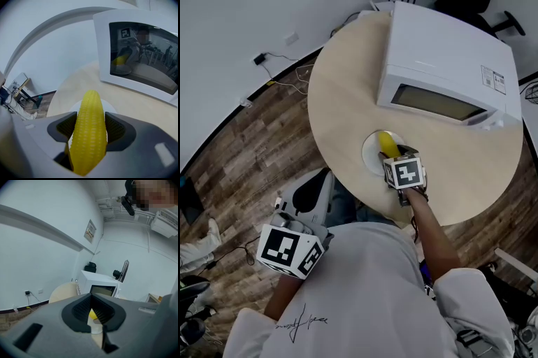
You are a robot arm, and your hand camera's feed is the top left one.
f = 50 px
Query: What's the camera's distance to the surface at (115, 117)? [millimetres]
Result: I'd say 62 millimetres.
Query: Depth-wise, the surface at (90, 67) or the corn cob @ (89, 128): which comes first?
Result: It's the corn cob @ (89, 128).
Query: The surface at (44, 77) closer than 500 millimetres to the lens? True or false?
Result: false
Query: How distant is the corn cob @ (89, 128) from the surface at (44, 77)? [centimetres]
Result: Around 152 centimetres.
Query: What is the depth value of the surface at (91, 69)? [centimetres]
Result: Looks like 38 centimetres.
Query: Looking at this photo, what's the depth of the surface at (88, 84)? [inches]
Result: 10 inches from the camera.
